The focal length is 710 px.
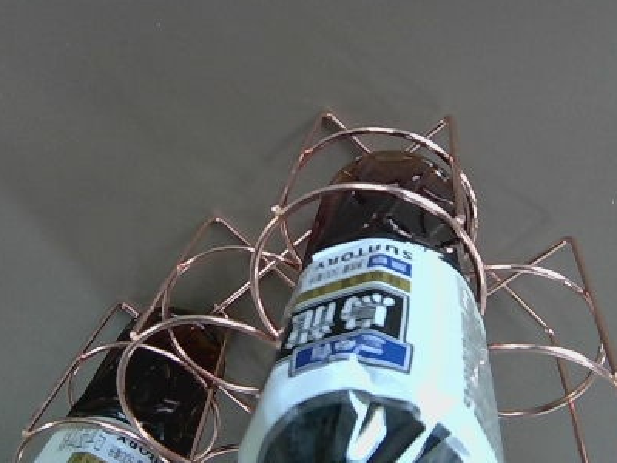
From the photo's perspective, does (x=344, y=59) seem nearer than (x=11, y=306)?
Yes

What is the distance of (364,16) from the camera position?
1.067ft

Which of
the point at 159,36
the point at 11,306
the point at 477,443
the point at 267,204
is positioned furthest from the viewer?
the point at 11,306

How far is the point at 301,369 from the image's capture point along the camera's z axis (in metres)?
0.17

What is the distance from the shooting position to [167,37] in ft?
1.12

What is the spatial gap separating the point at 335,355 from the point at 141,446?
0.18 m

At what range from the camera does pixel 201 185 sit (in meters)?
0.38

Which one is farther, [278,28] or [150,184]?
[150,184]

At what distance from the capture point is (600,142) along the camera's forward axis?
343mm

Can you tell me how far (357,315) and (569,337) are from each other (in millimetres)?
257

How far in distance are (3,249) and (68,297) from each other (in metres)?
0.05

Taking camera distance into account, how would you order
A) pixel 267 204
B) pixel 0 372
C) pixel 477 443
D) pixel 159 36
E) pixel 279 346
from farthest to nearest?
pixel 0 372 → pixel 267 204 → pixel 159 36 → pixel 279 346 → pixel 477 443

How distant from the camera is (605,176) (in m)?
0.35

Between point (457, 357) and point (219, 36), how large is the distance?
21.9 cm

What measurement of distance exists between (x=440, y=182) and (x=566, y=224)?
0.334ft

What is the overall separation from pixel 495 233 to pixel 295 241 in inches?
4.14

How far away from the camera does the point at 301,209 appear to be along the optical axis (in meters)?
0.38

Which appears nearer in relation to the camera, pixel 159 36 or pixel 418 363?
pixel 418 363

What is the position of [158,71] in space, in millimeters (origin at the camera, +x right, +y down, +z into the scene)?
(-75, -80, 350)

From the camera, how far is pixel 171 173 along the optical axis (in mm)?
378

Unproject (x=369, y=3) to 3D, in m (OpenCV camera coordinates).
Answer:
(0.028, -0.104, 0.322)

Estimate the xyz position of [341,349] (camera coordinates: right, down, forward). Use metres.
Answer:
(0.008, 0.028, 0.172)

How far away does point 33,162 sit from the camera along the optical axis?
385 mm
